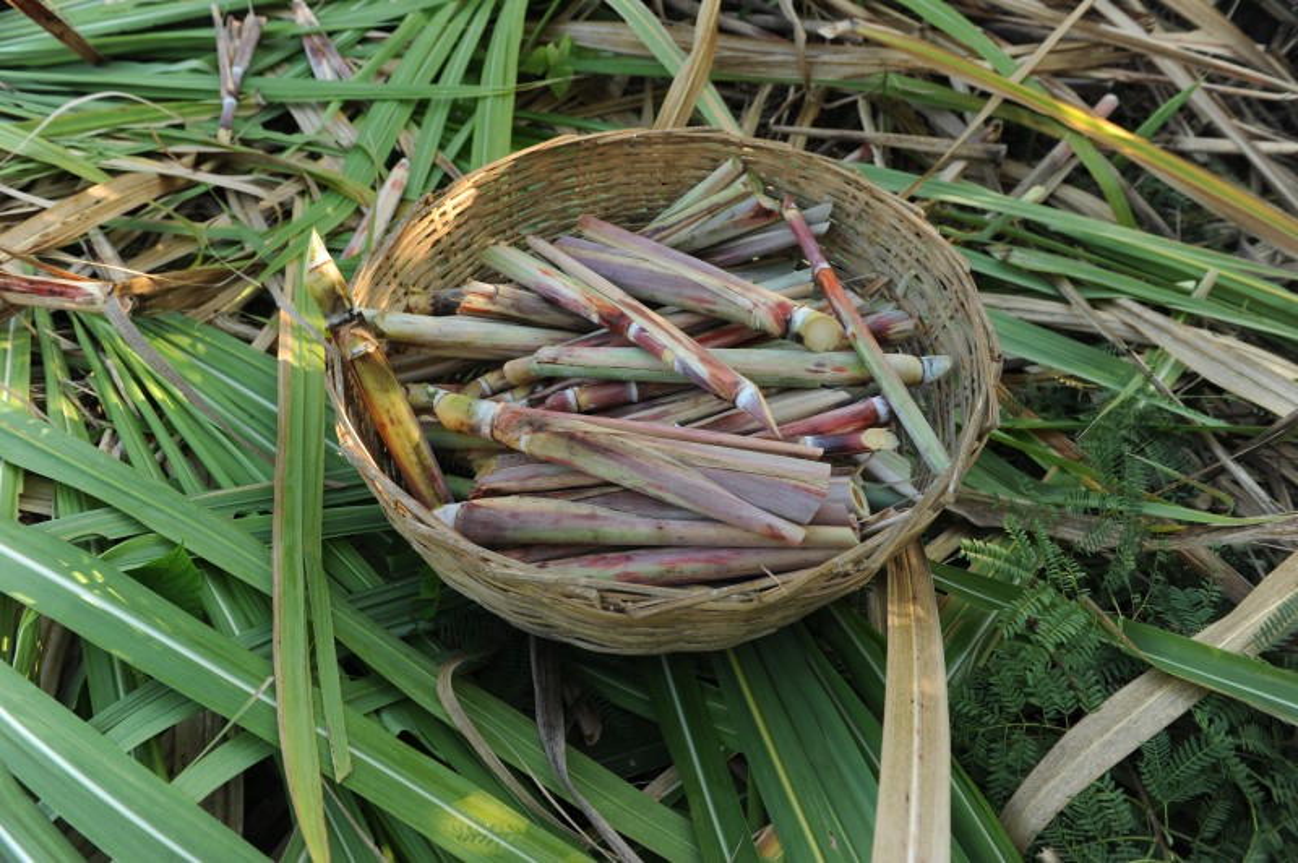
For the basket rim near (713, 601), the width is 402 mm.
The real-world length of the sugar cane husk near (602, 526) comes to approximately 269 mm.
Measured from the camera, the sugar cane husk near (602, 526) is 901 mm away.
